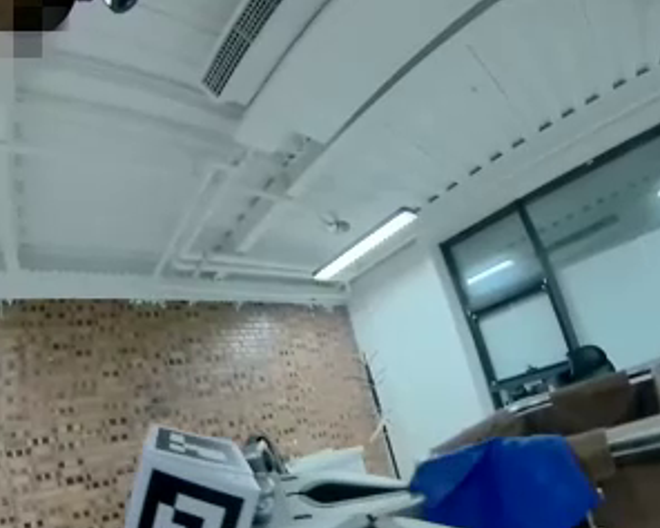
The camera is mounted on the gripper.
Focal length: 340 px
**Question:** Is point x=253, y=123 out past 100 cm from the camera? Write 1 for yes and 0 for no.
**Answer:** 1

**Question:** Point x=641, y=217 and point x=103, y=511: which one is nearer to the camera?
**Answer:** point x=103, y=511

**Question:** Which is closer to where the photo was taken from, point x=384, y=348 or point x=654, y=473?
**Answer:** point x=654, y=473

